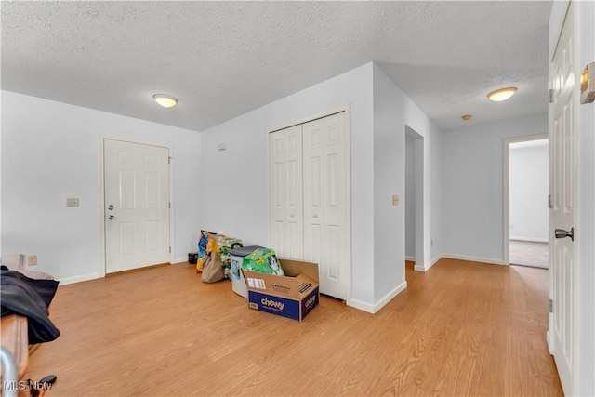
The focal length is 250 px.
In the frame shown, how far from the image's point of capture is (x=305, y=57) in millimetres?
2283

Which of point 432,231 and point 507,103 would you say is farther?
point 432,231

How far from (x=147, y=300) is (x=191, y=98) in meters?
2.46

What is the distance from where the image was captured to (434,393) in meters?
1.42

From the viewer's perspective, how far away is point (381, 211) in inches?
100.0

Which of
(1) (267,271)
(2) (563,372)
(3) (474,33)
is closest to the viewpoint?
(2) (563,372)

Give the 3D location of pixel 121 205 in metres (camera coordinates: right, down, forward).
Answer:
(-2.67, 0.10, 3.79)

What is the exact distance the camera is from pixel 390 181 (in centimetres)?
272

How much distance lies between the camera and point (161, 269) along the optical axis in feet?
13.3

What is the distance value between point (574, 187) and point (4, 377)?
2.19 m

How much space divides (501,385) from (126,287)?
12.4 ft

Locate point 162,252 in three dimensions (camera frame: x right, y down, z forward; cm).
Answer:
(-229, 91, 425)

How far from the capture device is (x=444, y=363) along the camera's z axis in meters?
1.67

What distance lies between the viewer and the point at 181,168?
4492mm

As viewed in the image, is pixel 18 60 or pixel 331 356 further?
pixel 18 60

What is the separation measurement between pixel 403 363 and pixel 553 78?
7.11ft

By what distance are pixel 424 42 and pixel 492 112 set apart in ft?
8.16

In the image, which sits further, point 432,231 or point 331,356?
point 432,231

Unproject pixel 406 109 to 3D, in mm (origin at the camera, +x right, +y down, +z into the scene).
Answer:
(1362, -1113, 3125)

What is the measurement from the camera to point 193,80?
273 centimetres

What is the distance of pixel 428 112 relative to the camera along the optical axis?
3.77 metres

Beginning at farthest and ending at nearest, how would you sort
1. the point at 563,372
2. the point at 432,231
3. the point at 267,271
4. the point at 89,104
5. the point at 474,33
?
the point at 432,231, the point at 89,104, the point at 267,271, the point at 474,33, the point at 563,372

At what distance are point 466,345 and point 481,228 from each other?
123 inches
